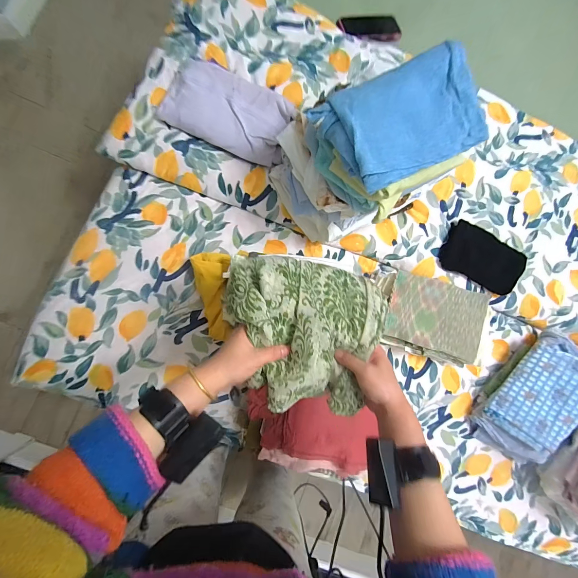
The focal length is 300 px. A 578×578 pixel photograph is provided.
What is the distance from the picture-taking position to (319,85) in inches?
27.52

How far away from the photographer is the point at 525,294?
0.725m

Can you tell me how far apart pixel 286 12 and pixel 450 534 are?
1001mm

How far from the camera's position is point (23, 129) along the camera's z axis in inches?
43.37

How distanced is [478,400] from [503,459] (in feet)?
0.510

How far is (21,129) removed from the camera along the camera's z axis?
1100 millimetres

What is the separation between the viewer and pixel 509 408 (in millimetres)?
676

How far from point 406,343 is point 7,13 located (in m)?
1.715

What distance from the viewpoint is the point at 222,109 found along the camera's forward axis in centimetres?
63.2

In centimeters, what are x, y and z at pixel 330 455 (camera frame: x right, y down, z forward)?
(8.2, 32.8, 58.7)

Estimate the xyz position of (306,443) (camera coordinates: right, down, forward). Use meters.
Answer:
(0.035, 0.302, 0.582)

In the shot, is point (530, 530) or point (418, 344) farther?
point (530, 530)

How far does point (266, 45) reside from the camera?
689 mm

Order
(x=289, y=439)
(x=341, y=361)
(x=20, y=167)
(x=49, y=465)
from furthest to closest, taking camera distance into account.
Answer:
1. (x=20, y=167)
2. (x=289, y=439)
3. (x=341, y=361)
4. (x=49, y=465)

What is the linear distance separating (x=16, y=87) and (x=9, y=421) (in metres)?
1.210

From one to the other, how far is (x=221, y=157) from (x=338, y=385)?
0.539 meters

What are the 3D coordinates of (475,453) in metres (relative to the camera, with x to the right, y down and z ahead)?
(0.453, 0.399, 0.724)

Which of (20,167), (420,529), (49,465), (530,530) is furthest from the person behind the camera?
(20,167)

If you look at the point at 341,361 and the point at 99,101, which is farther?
the point at 99,101

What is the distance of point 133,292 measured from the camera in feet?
2.152

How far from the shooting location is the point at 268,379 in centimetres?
39.7

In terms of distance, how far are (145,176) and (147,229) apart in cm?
12.3

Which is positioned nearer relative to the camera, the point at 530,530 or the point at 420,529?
the point at 420,529
